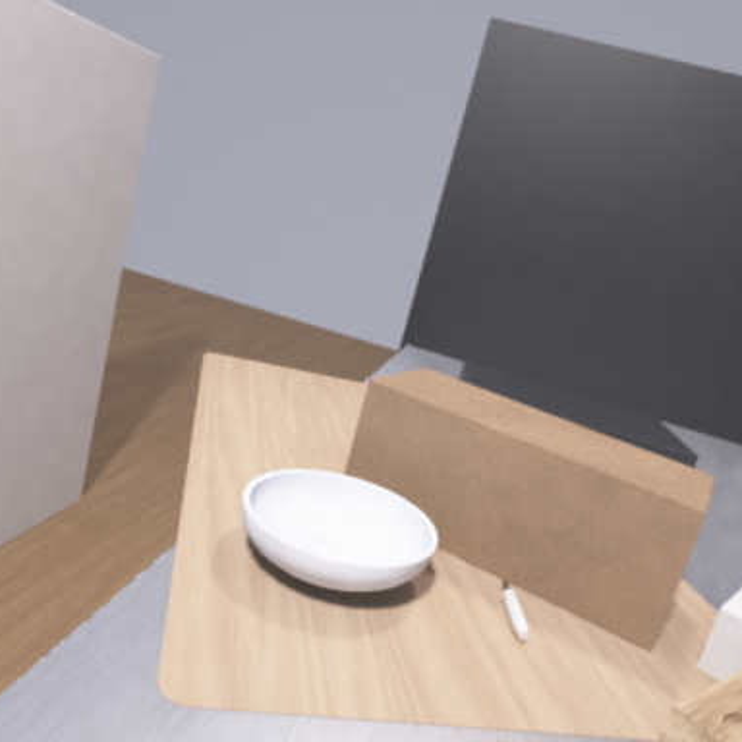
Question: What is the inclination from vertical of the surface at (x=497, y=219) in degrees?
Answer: approximately 0 degrees

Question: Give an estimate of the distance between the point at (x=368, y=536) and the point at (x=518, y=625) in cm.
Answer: approximately 11 cm

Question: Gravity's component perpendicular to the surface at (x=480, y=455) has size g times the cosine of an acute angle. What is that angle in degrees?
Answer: approximately 90 degrees

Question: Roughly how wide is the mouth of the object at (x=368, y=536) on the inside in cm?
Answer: approximately 11 cm

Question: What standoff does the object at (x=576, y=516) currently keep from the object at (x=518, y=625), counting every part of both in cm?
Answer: approximately 1 cm

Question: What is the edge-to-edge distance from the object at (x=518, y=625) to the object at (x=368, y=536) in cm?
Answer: approximately 5 cm

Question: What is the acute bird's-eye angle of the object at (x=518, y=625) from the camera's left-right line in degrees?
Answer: approximately 90 degrees

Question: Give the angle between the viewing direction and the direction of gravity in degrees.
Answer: approximately 77 degrees

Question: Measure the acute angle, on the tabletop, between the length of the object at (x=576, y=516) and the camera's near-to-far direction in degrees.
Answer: approximately 64 degrees

